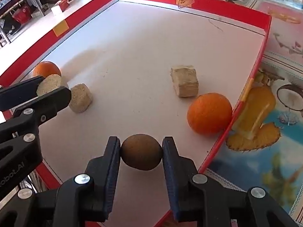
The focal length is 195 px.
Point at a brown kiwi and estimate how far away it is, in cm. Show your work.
Pixel: (141, 151)
Edge pixels: (141, 133), (141, 170)
Size in pixels = 170 - 133 = 37 px
True size ≈ 2.3 cm
Distance = focal length × true size / size in pixels = 195 × 2.3 / 37 = 12.1 cm
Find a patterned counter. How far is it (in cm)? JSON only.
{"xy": [301, 42], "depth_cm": 17.2}
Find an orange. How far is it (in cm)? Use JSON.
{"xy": [46, 70], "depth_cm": 19.0}
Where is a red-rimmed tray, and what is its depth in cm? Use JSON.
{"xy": [193, 6], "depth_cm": 23.8}
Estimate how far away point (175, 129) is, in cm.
14.4
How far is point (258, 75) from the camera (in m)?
0.164
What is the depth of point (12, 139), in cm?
9.4
